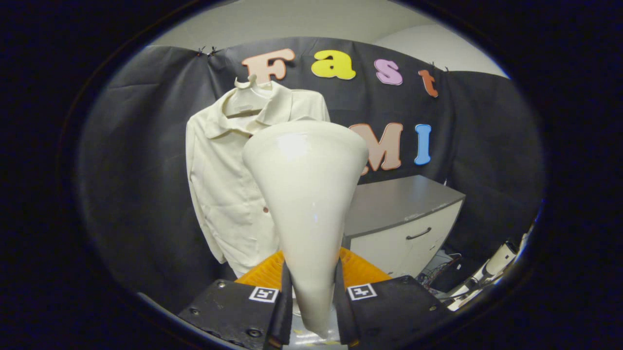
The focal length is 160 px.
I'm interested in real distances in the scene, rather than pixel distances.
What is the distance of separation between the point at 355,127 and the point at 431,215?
1.885ft

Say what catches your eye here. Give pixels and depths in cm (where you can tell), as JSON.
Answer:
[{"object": "cream shirt", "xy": [224, 184], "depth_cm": 35.0}, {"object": "garment steamer", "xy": [306, 194], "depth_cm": 9.4}, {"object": "hanger", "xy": [248, 85]}, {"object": "cabinet", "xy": [404, 228], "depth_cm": 38.9}]

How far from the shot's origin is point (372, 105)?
0.697m

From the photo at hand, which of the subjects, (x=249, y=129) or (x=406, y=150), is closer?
(x=249, y=129)

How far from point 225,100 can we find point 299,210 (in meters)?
0.414

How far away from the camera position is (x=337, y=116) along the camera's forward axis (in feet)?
2.294

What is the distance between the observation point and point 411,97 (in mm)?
693

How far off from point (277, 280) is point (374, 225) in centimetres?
35.9

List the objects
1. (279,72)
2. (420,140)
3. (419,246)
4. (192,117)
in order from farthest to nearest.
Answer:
(420,140)
(279,72)
(419,246)
(192,117)

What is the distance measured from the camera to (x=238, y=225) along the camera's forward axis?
38.3 centimetres

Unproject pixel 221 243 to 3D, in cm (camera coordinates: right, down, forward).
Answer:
(-30.5, 24.2, 39.7)

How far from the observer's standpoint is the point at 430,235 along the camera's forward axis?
44.4cm

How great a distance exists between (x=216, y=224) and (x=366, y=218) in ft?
1.449

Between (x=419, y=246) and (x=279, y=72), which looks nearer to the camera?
(x=419, y=246)

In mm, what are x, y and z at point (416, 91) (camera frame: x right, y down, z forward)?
(641, -636, 680)

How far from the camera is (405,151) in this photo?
2.655ft

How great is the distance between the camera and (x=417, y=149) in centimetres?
81.5

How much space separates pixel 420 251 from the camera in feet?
1.543
